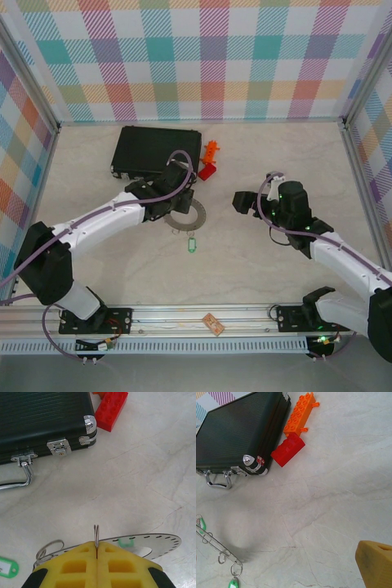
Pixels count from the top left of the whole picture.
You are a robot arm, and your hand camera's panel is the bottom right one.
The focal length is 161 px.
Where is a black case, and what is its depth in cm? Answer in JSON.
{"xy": [237, 433], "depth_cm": 34.9}
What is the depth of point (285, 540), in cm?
25.5
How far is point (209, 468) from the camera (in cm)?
40.4
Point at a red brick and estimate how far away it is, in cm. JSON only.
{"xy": [287, 449], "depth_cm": 31.0}
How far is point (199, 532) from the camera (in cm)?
39.4
